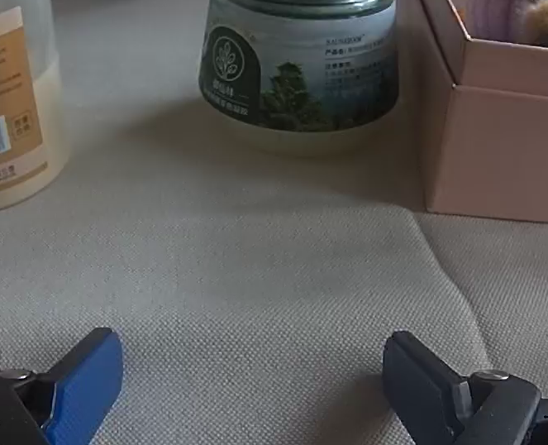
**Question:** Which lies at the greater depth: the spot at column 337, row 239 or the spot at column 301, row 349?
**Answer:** spot at column 337, row 239

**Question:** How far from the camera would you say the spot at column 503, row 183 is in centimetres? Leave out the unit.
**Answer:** 20.8

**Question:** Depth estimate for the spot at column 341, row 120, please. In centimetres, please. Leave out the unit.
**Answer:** 23.0

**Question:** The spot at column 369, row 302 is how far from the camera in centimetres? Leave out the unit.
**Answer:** 18.4

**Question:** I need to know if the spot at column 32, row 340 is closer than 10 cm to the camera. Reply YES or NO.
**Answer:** NO

